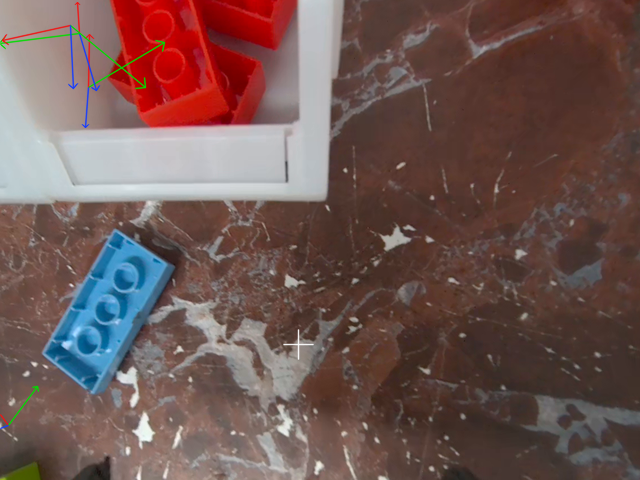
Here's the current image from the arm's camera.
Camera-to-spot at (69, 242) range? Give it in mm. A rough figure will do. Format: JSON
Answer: {"answer_mm": 181}
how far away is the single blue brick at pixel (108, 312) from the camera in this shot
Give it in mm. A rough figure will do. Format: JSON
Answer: {"answer_mm": 168}
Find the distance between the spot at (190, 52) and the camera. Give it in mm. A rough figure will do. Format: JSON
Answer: {"answer_mm": 151}
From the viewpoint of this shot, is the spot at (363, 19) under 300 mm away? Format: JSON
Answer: {"answer": true}
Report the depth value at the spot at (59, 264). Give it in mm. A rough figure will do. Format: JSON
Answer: {"answer_mm": 179}
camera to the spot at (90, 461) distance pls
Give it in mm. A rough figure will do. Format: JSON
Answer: {"answer_mm": 162}
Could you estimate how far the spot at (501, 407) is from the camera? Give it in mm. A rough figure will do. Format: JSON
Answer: {"answer_mm": 165}
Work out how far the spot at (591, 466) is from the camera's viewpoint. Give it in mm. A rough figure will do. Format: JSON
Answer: {"answer_mm": 161}
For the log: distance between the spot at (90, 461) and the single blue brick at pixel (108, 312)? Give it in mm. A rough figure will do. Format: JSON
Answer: {"answer_mm": 66}
